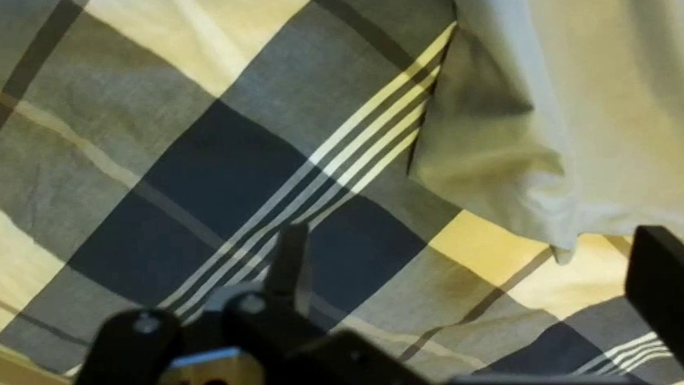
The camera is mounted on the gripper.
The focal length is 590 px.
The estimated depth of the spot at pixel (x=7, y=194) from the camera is 14.0 inches.
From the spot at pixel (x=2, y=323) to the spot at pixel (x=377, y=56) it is 13.1 inches.
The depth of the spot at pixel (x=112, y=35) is 11.6 inches.
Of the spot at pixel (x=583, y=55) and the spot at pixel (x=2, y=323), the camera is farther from the spot at pixel (x=2, y=323).
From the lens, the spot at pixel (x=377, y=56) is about 11.8 inches away.
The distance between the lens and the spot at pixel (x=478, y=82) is 11.7 inches.
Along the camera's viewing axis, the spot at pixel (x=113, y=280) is 15.6 inches out.
